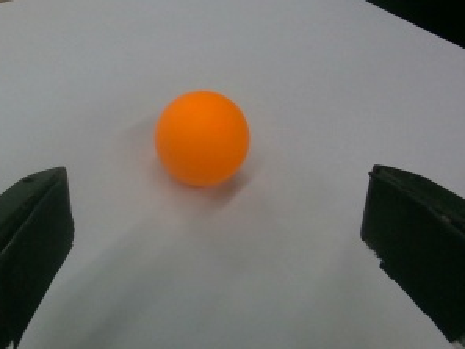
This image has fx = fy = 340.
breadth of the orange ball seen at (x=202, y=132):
1.5 inches.
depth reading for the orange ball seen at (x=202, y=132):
5.1 inches.
